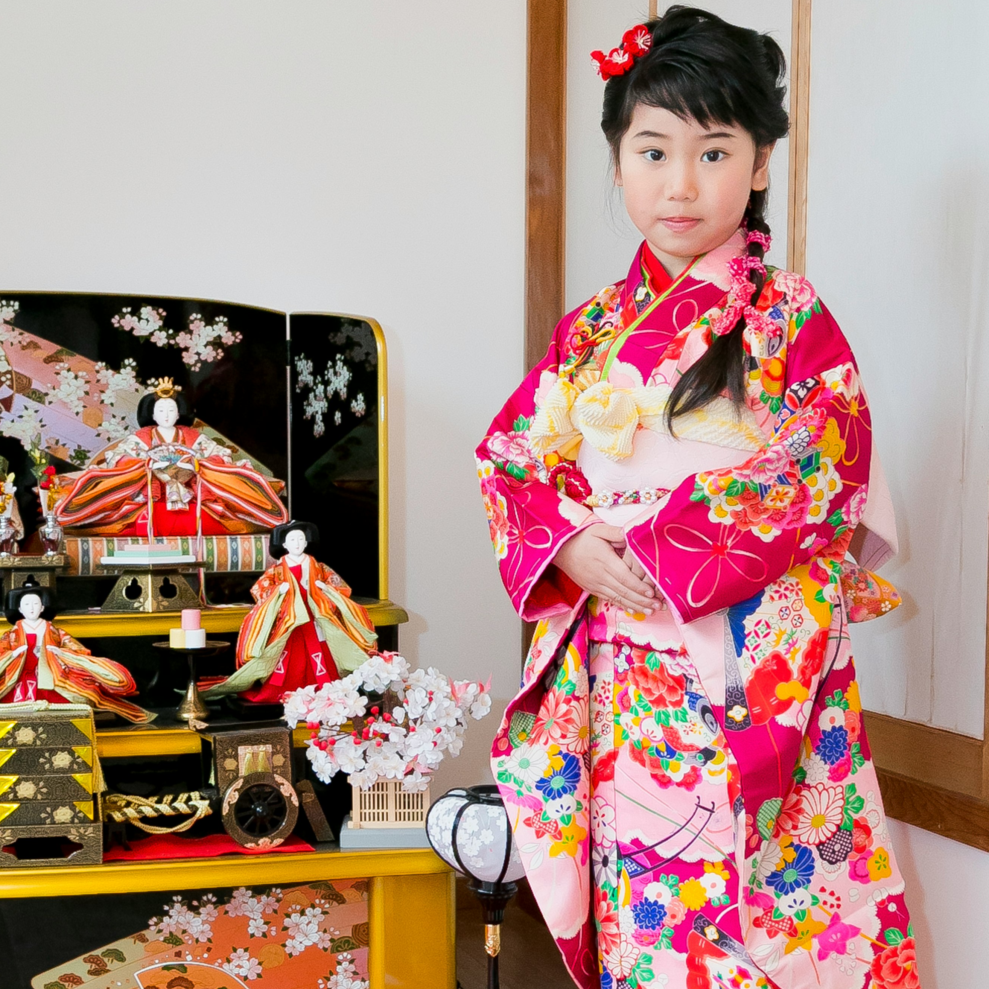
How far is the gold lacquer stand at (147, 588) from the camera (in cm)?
312.3
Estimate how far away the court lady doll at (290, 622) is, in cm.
289.3
